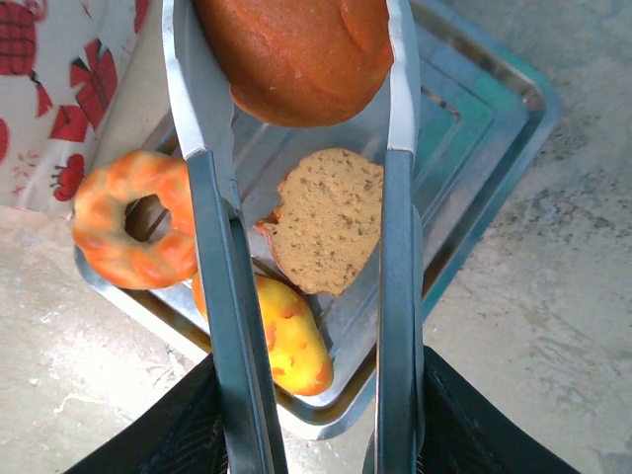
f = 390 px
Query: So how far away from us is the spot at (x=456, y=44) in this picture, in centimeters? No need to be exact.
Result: Somewhere near 32 cm.
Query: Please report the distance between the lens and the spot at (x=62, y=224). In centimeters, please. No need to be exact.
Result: Roughly 31 cm from the viewpoint.
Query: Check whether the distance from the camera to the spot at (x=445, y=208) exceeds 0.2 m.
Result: yes
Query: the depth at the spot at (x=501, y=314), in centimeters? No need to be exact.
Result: Estimated at 31 cm.
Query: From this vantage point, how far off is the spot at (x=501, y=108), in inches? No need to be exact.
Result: Roughly 13 in from the viewpoint.
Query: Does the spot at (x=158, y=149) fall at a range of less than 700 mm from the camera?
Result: yes
